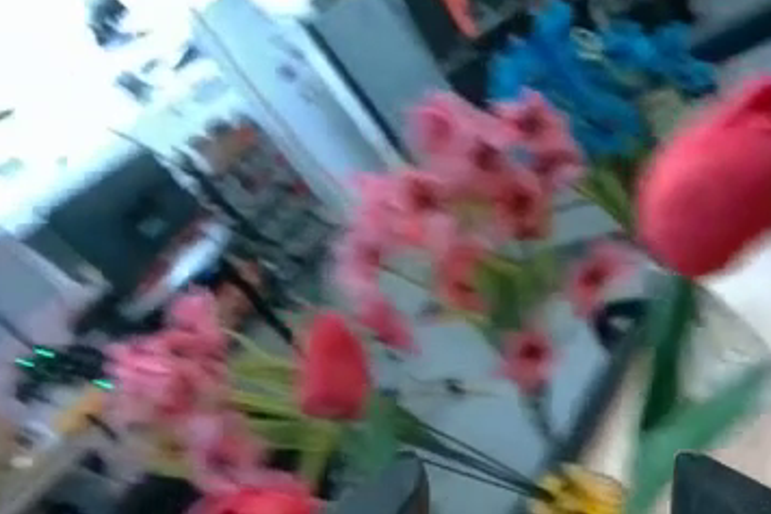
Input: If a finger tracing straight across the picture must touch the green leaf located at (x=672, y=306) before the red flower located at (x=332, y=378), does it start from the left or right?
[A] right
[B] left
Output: [A]
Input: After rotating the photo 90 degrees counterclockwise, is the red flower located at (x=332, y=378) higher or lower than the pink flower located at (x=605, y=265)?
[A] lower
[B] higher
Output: [A]
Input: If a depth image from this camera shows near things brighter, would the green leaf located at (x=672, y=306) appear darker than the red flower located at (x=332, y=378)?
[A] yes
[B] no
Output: [B]
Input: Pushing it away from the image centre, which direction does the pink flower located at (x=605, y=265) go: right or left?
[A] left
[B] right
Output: [B]
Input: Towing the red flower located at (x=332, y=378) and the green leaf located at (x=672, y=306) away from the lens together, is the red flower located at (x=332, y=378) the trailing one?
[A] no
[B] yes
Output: [A]
